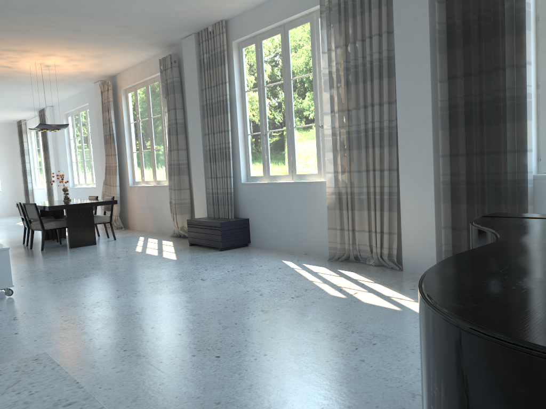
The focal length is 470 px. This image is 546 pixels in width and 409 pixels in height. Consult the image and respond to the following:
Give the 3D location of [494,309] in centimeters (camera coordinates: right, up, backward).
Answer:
(39, -18, -84)

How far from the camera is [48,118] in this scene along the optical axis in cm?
1337

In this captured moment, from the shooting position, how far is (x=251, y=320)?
345cm

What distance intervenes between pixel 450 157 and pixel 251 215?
3.23m

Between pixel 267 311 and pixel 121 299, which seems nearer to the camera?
pixel 267 311

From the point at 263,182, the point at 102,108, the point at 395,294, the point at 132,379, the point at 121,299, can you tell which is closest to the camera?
the point at 132,379

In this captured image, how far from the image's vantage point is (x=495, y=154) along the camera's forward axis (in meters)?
3.89

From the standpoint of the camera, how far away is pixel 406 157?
456 cm

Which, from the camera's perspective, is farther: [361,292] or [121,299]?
[121,299]

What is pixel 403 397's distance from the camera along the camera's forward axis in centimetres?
220

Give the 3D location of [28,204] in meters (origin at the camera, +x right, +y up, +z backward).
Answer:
(-3.96, 0.10, -7.67)

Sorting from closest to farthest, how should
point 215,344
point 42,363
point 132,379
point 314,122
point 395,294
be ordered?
1. point 42,363
2. point 132,379
3. point 215,344
4. point 395,294
5. point 314,122

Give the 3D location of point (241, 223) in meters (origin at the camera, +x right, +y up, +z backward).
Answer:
(-0.45, -0.19, -6.72)

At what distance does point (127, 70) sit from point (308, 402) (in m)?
8.66

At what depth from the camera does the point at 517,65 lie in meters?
3.78

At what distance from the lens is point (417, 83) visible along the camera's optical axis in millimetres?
4381

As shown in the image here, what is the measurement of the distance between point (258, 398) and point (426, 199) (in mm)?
2816

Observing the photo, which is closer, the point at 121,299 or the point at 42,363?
the point at 42,363

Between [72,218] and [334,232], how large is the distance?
4606 mm

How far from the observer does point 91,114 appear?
11.1 meters

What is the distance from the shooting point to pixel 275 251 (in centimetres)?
632

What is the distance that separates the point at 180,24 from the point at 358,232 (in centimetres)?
402

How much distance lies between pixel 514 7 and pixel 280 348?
124 inches
